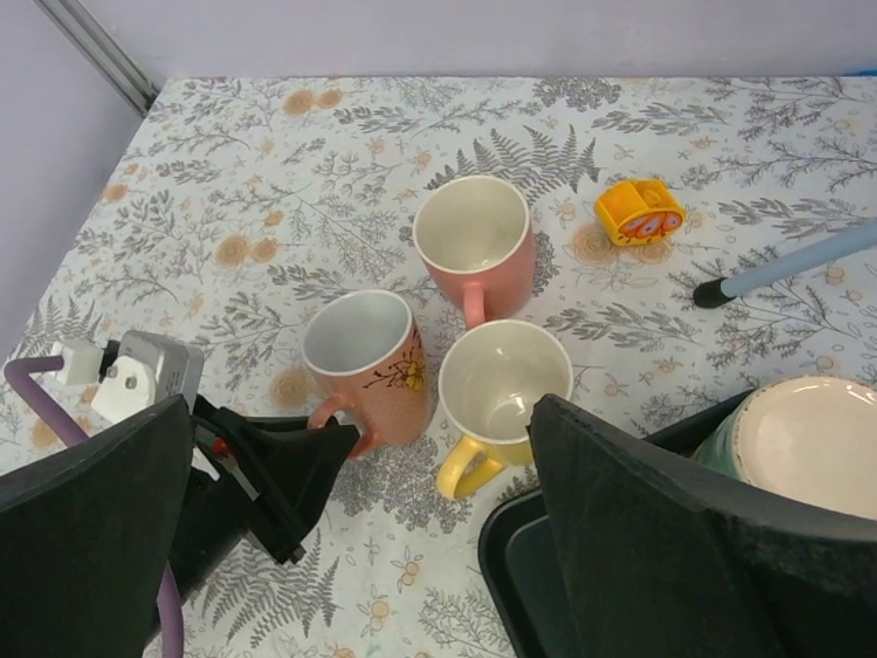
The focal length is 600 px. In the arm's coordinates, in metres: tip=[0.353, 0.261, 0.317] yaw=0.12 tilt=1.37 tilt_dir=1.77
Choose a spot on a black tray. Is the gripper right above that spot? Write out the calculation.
Black tray: pixel (517, 542)
Where the gripper would land: (524, 556)
Offset right in the image ≈ -0.004 m
Offset up in the image ≈ 0.010 m
Image right, in the arm's axes = (cos(yaw), sin(yaw)) = (cos(0.12), sin(0.12)) = (0.993, 0.120)
Image up, in the arm's axes = (-sin(yaw), cos(yaw)) = (-0.120, 0.993)
Move = offset right × image right + offset up × image up = -0.004 × (0.993, 0.120) + 0.010 × (-0.120, 0.993) = (-0.005, 0.009) m
Target = tip + move = (0.353, 0.261) + (-0.005, 0.009) = (0.348, 0.270) m
Length of the move = √((-0.005)² + 0.009²) = 0.010 m
Lined up (within 0.02 m)? 0.010 < 0.02, so yes
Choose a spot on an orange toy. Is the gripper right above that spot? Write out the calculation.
Orange toy: pixel (637, 209)
Where the gripper would land: (524, 556)
Offset right in the image ≈ 0.116 m
Offset up in the image ≈ 0.227 m
Image right, in the arm's axes = (cos(yaw), sin(yaw)) = (cos(0.12), sin(0.12)) = (0.993, 0.120)
Image up, in the arm's axes = (-sin(yaw), cos(yaw)) = (-0.120, 0.993)
Move = offset right × image right + offset up × image up = 0.116 × (0.993, 0.120) + 0.227 × (-0.120, 0.993) = (0.088, 0.239) m
Target = tip + move = (0.353, 0.261) + (0.088, 0.239) = (0.441, 0.500) m
Length of the move = √(0.088² + 0.239²) = 0.255 m
Lined up (within 0.02 m)? 0.255 ≥ 0.02, so no
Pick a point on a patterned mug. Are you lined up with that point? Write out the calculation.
Patterned mug: pixel (367, 394)
Where the gripper would land: (524, 556)
Offset right in the image ≈ -0.077 m
Offset up in the image ≈ 0.093 m
Image right, in the arm's axes = (cos(yaw), sin(yaw)) = (cos(0.12), sin(0.12)) = (0.993, 0.120)
Image up, in the arm's axes = (-sin(yaw), cos(yaw)) = (-0.120, 0.993)
Move = offset right × image right + offset up × image up = -0.077 × (0.993, 0.120) + 0.093 × (-0.120, 0.993) = (-0.088, 0.083) m
Target = tip + move = (0.353, 0.261) + (-0.088, 0.083) = (0.265, 0.344) m
Length of the move = √((-0.088)² + 0.083²) = 0.121 m
Lined up (within 0.02 m)? 0.121 ≥ 0.02, so no
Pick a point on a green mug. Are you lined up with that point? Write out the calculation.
Green mug: pixel (820, 442)
Where the gripper would land: (524, 556)
Offset right in the image ≈ 0.149 m
Offset up in the image ≈ 0.024 m
Image right, in the arm's axes = (cos(yaw), sin(yaw)) = (cos(0.12), sin(0.12)) = (0.993, 0.120)
Image up, in the arm's axes = (-sin(yaw), cos(yaw)) = (-0.120, 0.993)
Move = offset right × image right + offset up × image up = 0.149 × (0.993, 0.120) + 0.024 × (-0.120, 0.993) = (0.145, 0.042) m
Target = tip + move = (0.353, 0.261) + (0.145, 0.042) = (0.498, 0.303) m
Length of the move = √(0.145² + 0.042²) = 0.151 m
Lined up (within 0.02 m)? 0.151 ≥ 0.02, so no
